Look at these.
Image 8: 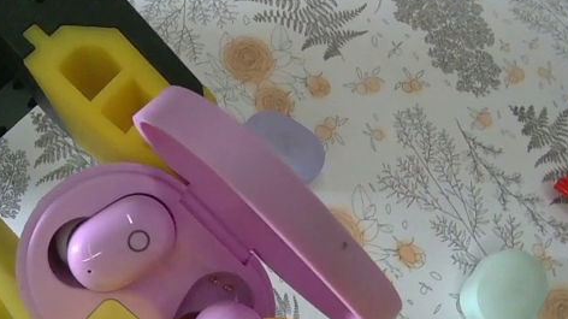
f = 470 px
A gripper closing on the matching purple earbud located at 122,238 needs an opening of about 15 mm.
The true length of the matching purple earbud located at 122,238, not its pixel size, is 21 mm.
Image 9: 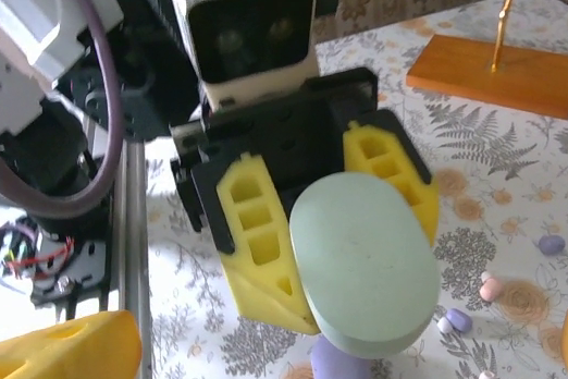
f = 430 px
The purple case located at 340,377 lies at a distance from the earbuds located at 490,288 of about 145 mm.
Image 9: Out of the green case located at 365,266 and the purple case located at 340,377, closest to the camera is the green case.
